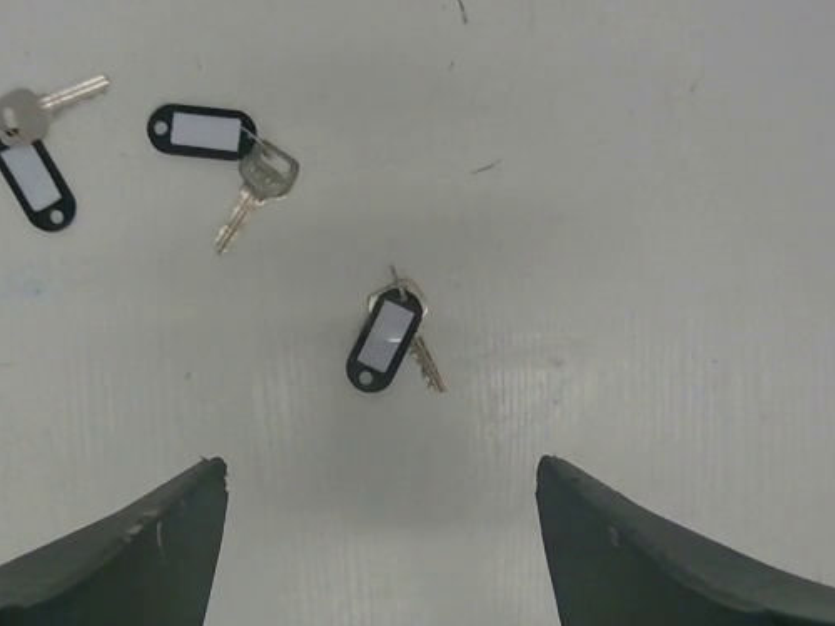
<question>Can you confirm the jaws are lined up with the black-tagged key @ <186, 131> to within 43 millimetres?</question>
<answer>No</answer>
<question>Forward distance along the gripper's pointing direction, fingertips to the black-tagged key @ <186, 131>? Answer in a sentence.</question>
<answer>The approach-axis offset between the TCP and the black-tagged key @ <186, 131> is 186 millimetres.</answer>
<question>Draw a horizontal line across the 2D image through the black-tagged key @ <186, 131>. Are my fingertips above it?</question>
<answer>No.</answer>
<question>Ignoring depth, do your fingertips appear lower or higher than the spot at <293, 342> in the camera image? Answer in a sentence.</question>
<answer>The fingertips are lower in the camera image.</answer>
